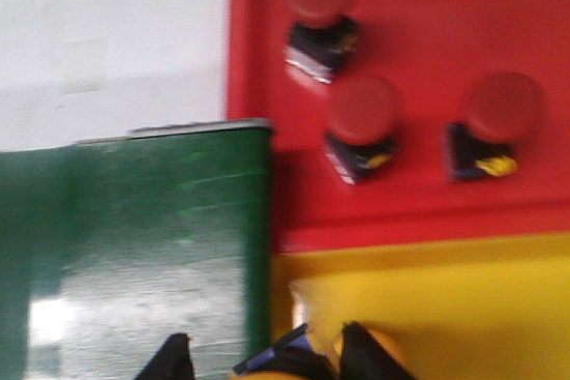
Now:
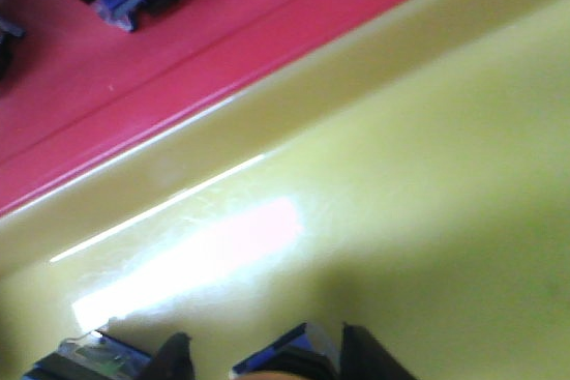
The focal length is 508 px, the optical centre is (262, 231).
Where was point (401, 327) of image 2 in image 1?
out of view
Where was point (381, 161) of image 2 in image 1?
[558, 300]
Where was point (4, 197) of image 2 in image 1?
[378, 244]
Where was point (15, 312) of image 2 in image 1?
[317, 300]
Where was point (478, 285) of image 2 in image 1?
out of view
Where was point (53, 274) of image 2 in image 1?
[349, 289]
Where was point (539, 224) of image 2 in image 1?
out of view
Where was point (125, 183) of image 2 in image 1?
[432, 260]
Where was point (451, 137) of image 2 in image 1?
out of view
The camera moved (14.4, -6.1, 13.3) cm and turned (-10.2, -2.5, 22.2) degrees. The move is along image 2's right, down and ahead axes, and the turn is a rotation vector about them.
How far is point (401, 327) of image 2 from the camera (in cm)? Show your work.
In image 1: out of view, so can't triangulate
Depth by eye ≈ 16.5 cm
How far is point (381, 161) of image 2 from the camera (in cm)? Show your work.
In image 1: (558, 300)
Lens distortion: small
Without the rotation = (558, 300) rotated by (10.2, 2.5, -22.2) degrees = (579, 86)
Parallax in x = 579 − 381 = 198 px
Pixels from centre = 579 − 262 = 317 px
Depth = (focal length × move right − pixels from centre × move ahead) / parallax = (508 × 14.4 − 317 × 13.3) / 198 = (7315.2 − 4216.1) / 198 = 3099.1 / 198 = 15.7 cm
